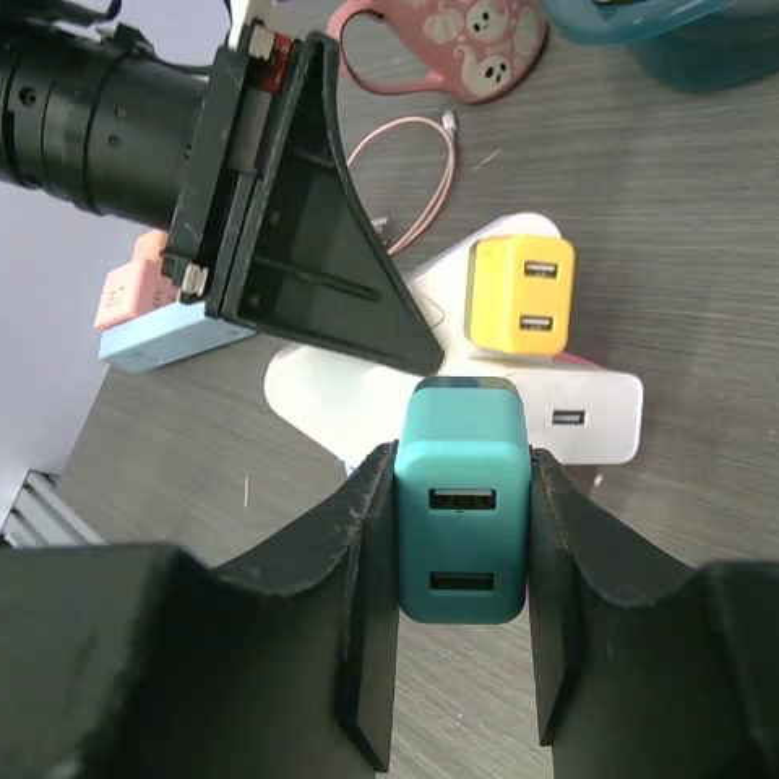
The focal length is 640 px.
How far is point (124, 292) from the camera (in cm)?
56.8
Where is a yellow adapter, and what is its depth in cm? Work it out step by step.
Location: (521, 275)
Edges: (515, 352), (524, 236)
Apparent size = √((524 - 515)² + (352 - 236)²) = 116 px
Physical size ≈ 3.8 cm
Depth = focal length × physical size / apparent size = 640 × 3.8 / 116 = 21.0 cm
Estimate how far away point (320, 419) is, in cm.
25.0
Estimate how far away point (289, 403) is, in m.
0.25
